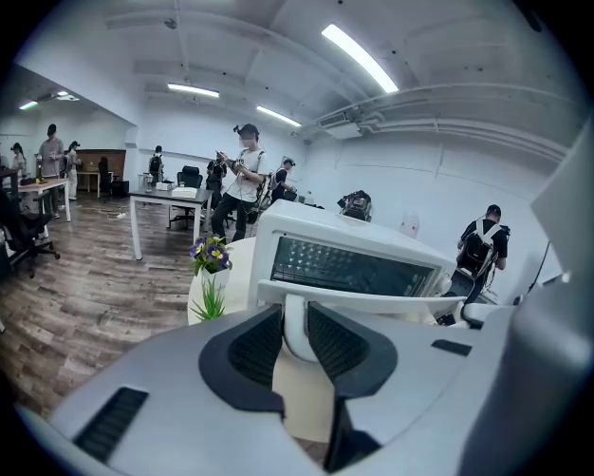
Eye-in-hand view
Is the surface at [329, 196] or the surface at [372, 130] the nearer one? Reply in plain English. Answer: Checking the surface at [329, 196] against the surface at [372, 130], the one with less depth is the surface at [372, 130].
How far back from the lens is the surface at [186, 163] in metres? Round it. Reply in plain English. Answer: Seen from the camera, the surface at [186, 163] lies at a depth of 3.2 metres.
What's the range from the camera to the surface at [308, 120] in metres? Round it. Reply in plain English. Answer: In this image, the depth of the surface at [308, 120] is roughly 3.5 metres.
